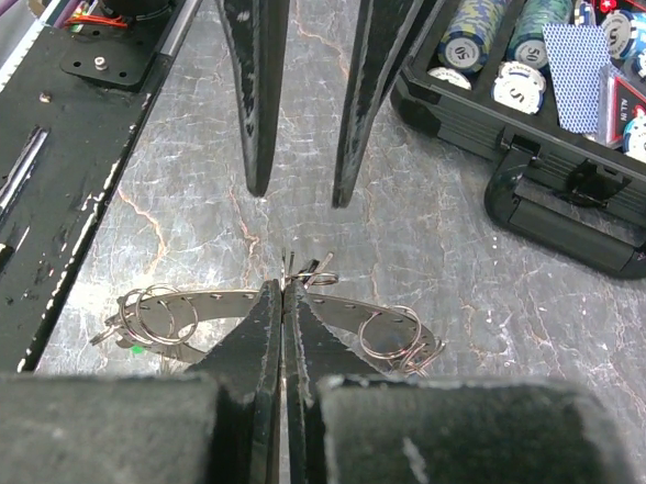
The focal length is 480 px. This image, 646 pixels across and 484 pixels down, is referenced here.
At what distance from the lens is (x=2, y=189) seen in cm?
32.6

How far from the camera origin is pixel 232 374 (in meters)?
0.08

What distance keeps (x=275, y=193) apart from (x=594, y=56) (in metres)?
0.28

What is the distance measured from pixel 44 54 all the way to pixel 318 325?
1.343 feet

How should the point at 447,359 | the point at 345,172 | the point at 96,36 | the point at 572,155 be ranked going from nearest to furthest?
1. the point at 345,172
2. the point at 447,359
3. the point at 572,155
4. the point at 96,36

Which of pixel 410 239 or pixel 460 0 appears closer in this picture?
pixel 410 239

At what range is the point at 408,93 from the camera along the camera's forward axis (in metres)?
0.37

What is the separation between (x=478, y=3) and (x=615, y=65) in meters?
0.12

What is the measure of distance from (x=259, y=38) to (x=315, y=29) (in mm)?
373

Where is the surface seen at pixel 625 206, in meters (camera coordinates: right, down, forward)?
(0.223, -0.026, 0.365)

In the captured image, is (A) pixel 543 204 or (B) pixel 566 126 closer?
(B) pixel 566 126

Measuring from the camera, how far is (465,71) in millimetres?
398

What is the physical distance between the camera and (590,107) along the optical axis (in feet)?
1.24

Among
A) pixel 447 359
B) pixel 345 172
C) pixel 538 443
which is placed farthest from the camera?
pixel 447 359

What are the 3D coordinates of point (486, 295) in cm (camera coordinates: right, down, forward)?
(11.7, 3.9, 35.3)

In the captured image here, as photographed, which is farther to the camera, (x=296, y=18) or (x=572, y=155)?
(x=296, y=18)

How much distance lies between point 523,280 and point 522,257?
0.02 metres

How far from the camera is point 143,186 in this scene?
349mm

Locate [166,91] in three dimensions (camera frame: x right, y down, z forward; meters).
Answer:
(-0.133, -0.128, 0.393)

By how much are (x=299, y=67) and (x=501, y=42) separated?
0.17 meters

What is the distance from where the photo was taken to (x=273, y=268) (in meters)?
0.34

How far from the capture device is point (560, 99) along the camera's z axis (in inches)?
14.54

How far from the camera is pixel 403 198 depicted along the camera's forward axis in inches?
14.97
